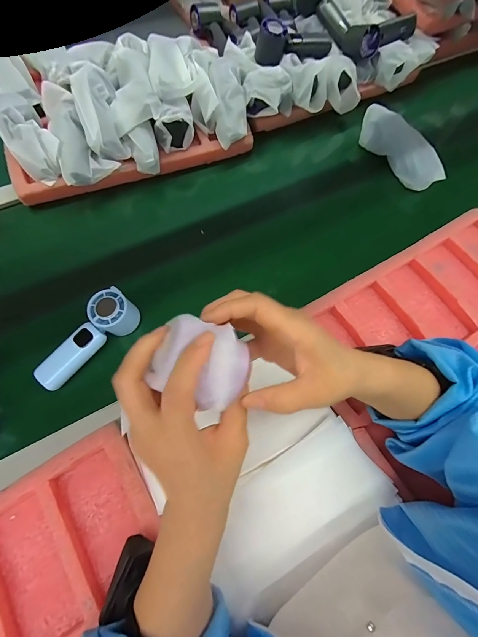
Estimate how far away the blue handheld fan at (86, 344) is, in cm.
41.5
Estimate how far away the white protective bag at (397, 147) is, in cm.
58.1
